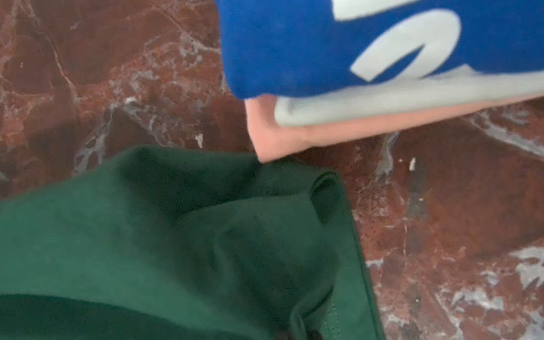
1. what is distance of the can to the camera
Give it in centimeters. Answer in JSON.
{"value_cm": null}
